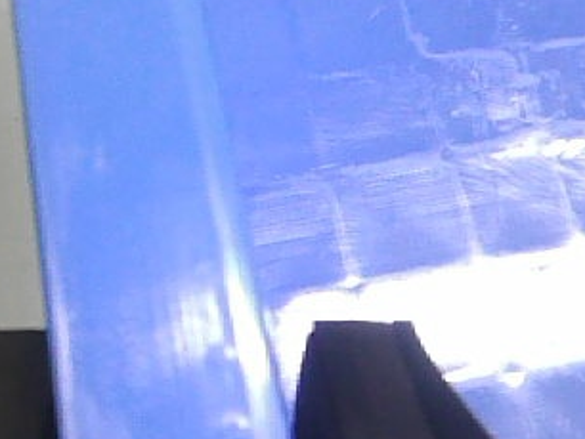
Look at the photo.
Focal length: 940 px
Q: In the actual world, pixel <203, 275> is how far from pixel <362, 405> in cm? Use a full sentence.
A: The real-world distance between pixel <203, 275> and pixel <362, 405> is approximately 2.1 centimetres.
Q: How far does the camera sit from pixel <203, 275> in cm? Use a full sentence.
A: In camera coordinates, pixel <203, 275> has a depth of 10.1 centimetres.
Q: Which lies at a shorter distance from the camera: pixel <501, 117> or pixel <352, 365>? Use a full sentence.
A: Of pixel <501, 117> and pixel <352, 365>, the shallower in depth is pixel <352, 365>.
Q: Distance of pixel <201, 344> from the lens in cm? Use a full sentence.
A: Relative to the camera, pixel <201, 344> sits at a depth of 9.9 centimetres.
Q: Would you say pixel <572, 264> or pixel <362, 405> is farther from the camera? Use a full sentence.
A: Of the two, pixel <572, 264> and pixel <362, 405>, the farther is pixel <572, 264>.
